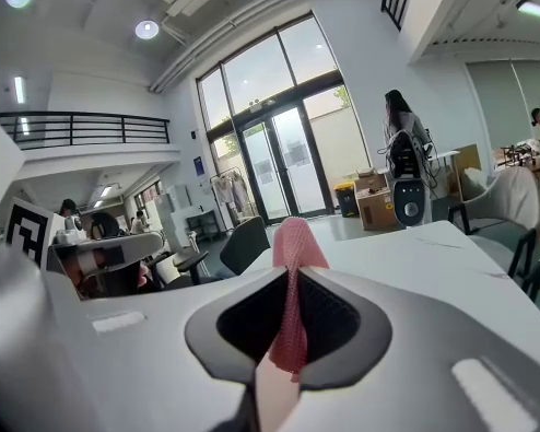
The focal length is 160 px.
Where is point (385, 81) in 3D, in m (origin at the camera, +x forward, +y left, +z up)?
(1.632, -1.718, 2.016)

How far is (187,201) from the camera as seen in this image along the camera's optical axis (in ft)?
14.34

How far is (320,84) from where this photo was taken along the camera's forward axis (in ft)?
7.45

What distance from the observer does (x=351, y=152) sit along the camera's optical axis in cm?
248.5

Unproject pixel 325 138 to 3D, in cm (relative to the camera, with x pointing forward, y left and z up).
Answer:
(262.6, -96.5, 137.3)

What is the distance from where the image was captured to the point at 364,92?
6.092ft

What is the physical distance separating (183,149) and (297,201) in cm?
321.2

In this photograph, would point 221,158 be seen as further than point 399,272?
Yes

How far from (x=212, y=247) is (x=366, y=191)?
306.4 cm

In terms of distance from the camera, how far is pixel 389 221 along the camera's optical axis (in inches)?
69.60

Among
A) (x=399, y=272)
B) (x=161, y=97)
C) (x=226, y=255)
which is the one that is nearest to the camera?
(x=399, y=272)

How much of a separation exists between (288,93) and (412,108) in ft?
7.24

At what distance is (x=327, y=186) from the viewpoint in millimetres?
2880

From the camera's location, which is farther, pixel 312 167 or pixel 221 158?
pixel 221 158

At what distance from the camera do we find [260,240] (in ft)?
4.08

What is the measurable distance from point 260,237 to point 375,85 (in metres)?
2.74

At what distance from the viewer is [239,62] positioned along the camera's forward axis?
2.81m

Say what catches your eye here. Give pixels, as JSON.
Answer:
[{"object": "cloth", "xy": [293, 295]}]
